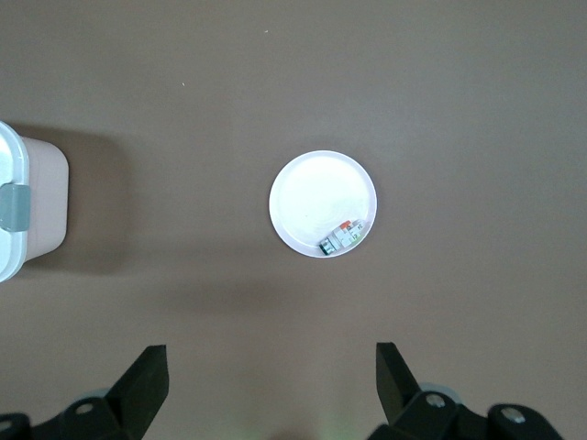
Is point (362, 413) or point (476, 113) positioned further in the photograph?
point (362, 413)

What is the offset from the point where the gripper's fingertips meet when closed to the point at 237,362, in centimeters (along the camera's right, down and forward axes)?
(-9.8, 20.4, 49.7)

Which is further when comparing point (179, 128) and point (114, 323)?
point (114, 323)

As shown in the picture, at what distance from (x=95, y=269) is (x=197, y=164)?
0.271 metres

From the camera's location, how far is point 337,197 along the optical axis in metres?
0.620

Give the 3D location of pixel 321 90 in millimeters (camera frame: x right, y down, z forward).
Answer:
(44, -224, 604)

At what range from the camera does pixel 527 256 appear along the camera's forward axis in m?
0.626

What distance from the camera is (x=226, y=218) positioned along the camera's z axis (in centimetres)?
63.2

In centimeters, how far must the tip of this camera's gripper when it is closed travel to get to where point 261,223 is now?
47.4

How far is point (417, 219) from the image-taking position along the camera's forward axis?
62.4 centimetres

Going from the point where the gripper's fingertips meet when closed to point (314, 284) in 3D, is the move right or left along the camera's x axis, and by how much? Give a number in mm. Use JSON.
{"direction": "right", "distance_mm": 44}

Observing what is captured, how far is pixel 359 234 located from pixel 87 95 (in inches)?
20.74

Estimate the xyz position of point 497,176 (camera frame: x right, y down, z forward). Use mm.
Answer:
(351, -78, 612)

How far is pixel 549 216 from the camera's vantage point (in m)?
0.617

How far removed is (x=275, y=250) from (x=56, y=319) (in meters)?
0.434

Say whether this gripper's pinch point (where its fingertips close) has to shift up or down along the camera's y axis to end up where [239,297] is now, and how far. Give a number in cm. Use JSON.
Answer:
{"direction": "down", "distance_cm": 7.9}

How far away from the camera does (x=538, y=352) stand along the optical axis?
64.5 centimetres

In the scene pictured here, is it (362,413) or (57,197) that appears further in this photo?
(362,413)

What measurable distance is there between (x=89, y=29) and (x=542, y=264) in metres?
0.890

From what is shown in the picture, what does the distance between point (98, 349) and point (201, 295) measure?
0.227 m

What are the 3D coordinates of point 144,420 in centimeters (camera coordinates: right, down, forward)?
(-5.4, 7.2, 12.7)

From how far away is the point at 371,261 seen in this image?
24.95 inches

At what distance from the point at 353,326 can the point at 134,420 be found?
567 millimetres

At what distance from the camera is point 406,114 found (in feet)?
1.983

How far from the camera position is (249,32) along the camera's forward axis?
1.954 feet
